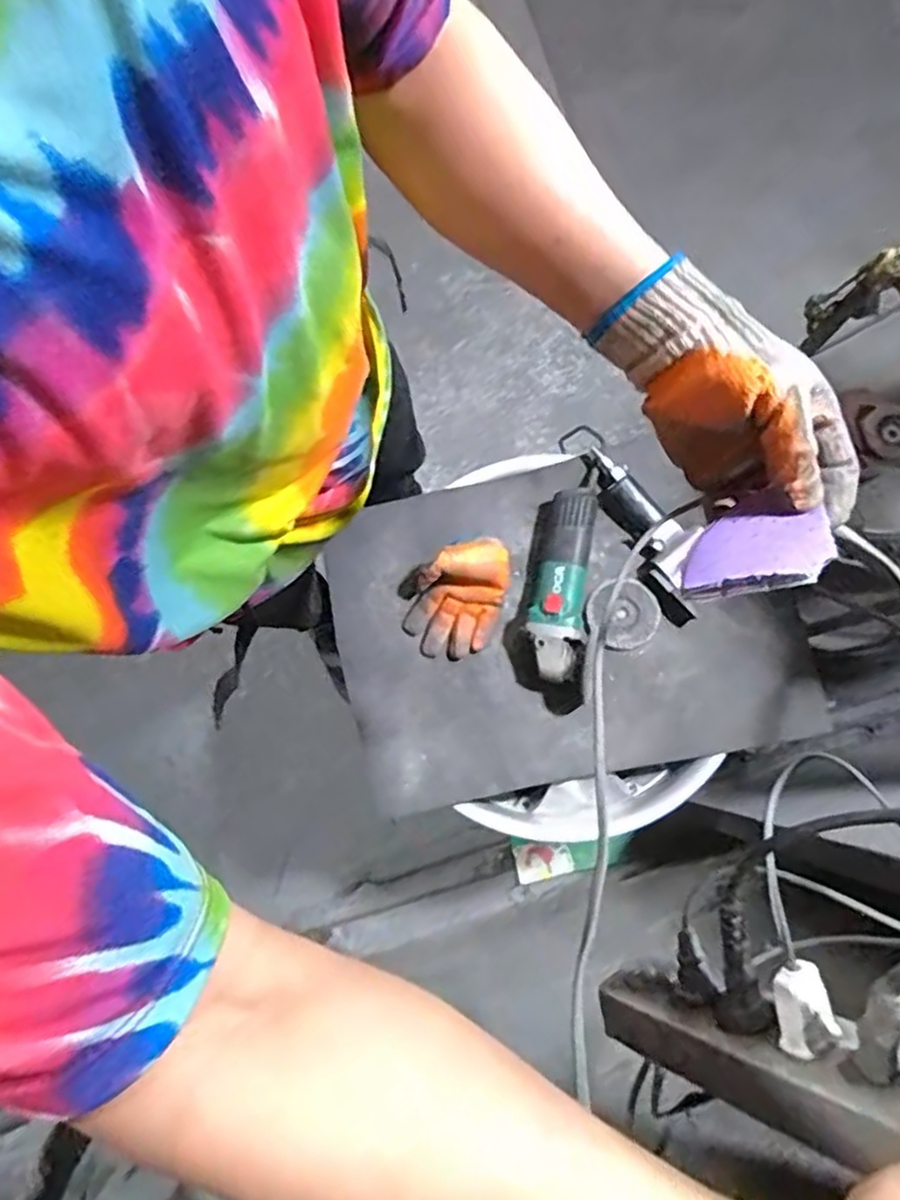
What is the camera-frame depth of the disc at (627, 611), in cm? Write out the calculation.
Edges: (585, 615), (662, 615)
Actual span across the view ≈ 10.2 cm
Span in pixels = 662 − 585 = 77 px
Focal length ≈ 690 px
Distance = focal length × actual span ÷ span in pixels = 690 × 10.2 ÷ 77 = 91.4 cm
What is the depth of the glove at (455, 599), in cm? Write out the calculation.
Edges: (457, 543), (457, 660)
Actual span across the view ≈ 15.0 cm
Span in pixels = 660 − 543 = 117 px
Distance = focal length × actual span ÷ span in pixels = 690 × 15.0 ÷ 117 = 88.5 cm
